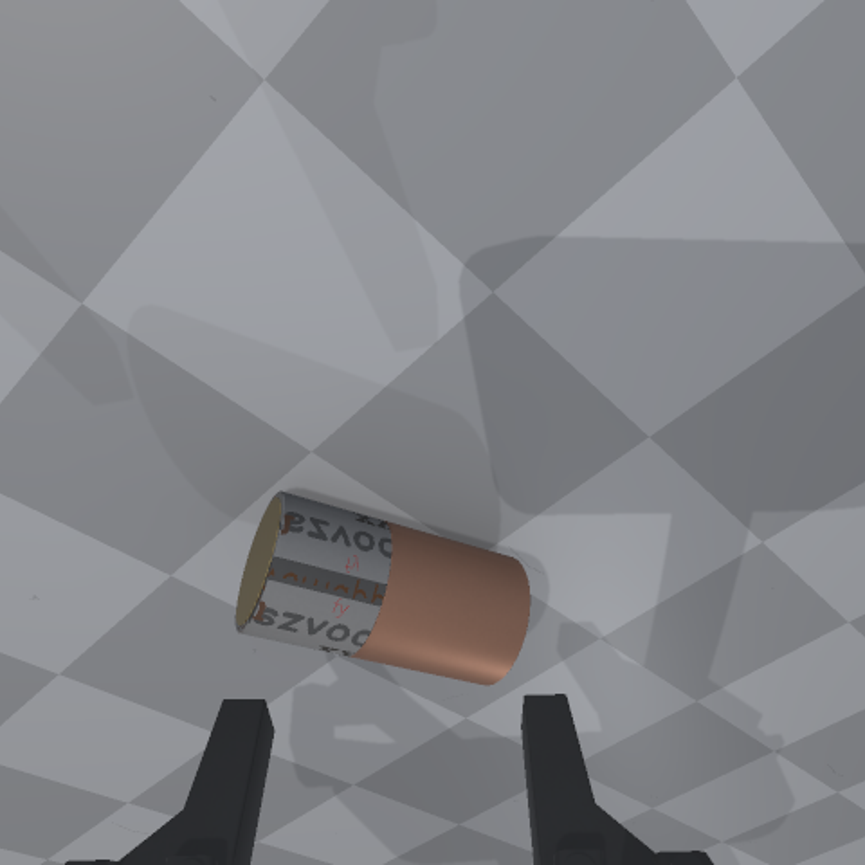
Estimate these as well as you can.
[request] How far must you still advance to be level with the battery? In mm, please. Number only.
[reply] 12
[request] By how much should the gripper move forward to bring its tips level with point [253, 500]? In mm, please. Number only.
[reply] 32
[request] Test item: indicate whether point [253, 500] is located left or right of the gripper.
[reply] left
